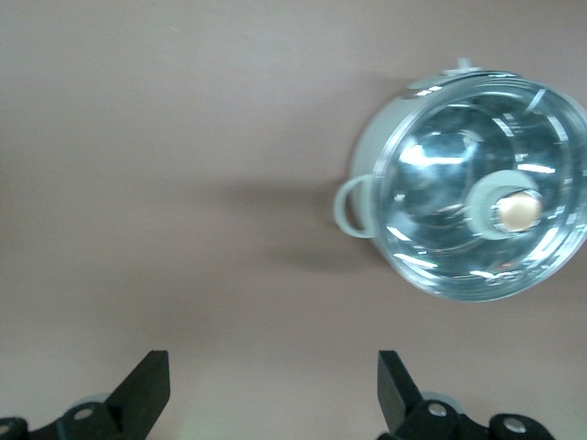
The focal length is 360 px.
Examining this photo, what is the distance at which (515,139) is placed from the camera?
41.4 cm

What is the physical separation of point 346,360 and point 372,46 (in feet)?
1.564

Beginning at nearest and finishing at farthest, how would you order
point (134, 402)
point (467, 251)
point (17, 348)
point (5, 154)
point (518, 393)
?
point (134, 402) < point (467, 251) < point (5, 154) < point (17, 348) < point (518, 393)

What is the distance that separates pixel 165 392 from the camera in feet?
0.490

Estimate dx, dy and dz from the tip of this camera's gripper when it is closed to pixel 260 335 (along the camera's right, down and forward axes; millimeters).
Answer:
(-48, 117, 409)

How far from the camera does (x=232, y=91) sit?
461 millimetres

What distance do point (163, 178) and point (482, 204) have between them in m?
0.396

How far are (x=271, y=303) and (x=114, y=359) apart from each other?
277 mm

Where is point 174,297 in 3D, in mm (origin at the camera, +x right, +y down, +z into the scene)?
(-188, 113, 549)

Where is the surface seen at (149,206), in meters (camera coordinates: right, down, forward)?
(-0.207, -0.025, 0.502)

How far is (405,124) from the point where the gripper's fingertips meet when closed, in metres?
0.280

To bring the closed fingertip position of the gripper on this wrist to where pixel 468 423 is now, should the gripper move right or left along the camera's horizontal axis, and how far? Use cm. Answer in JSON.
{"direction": "right", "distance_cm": 6.1}

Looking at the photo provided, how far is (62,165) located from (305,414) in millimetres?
551

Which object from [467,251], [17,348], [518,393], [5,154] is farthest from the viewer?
[518,393]

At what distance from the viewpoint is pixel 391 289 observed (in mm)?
561

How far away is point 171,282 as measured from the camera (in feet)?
1.777

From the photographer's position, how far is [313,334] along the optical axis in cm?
57.7

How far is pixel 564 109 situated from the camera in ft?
1.237

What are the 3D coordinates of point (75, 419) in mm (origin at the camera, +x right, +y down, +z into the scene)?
(-63, 56, 101)

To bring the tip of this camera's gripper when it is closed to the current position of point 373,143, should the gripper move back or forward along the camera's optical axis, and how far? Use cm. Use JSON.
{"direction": "forward", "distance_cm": 24.5}

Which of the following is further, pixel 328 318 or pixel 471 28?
pixel 328 318

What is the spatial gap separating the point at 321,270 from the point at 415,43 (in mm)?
337

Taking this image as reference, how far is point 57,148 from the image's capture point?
18.65 inches

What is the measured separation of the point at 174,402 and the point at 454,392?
48.6 cm

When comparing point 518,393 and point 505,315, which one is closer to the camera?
point 505,315

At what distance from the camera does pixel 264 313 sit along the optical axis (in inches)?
22.15

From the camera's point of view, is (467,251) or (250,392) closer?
(467,251)
